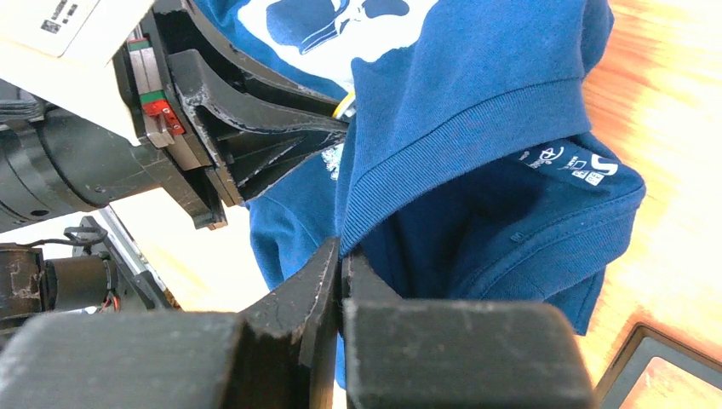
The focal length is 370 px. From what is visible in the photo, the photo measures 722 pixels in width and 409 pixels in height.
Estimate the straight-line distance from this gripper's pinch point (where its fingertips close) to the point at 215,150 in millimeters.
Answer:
68

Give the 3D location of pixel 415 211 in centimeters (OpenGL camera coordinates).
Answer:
(3.1, -0.5, -19.2)

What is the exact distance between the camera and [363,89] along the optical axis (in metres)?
0.172

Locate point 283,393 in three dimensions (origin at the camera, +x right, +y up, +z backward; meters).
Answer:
(-0.011, -0.029, -0.055)

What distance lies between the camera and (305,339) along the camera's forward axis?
60mm

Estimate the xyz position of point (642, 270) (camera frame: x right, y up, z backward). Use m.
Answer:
(0.140, -0.034, -0.178)

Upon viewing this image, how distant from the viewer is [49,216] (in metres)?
0.155

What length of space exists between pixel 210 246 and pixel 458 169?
0.978 ft

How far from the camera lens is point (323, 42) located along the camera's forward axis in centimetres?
25.5

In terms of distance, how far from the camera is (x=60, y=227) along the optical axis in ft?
1.520

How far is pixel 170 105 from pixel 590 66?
0.186 meters

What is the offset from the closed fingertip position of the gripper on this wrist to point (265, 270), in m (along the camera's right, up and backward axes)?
(-0.065, -0.034, -0.130)

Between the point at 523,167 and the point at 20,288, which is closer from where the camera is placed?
the point at 523,167

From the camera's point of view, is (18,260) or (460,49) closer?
(460,49)

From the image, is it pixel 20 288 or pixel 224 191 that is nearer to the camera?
pixel 224 191

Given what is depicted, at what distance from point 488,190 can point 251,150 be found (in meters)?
0.123

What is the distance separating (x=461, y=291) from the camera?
6.91 inches

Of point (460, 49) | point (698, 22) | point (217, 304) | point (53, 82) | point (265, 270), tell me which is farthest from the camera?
point (217, 304)

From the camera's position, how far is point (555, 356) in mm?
32

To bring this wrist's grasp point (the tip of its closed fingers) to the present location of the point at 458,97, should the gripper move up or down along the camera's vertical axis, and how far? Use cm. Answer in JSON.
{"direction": "up", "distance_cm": 5.6}

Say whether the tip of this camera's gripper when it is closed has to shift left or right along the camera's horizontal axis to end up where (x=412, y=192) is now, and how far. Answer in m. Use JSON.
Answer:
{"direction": "right", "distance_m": 0.024}

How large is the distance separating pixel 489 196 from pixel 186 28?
0.155m

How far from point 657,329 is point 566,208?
84mm

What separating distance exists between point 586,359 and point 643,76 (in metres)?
0.146

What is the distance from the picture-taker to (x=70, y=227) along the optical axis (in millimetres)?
466

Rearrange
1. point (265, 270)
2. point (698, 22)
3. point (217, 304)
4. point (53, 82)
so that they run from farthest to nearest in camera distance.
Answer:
1. point (217, 304)
2. point (265, 270)
3. point (698, 22)
4. point (53, 82)

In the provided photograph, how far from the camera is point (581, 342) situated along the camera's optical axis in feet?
0.625
